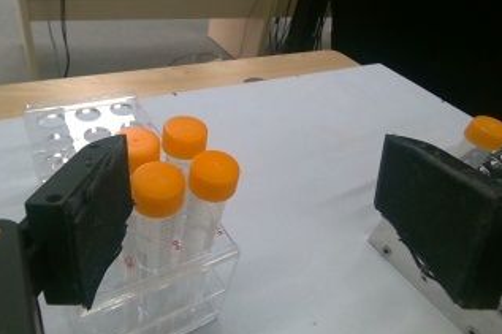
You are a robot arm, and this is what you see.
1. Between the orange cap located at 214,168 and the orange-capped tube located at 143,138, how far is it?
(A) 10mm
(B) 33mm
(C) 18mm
(B)
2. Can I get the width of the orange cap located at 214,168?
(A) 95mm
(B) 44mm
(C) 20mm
(C)
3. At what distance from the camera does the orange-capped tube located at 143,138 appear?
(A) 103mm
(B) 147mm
(B)
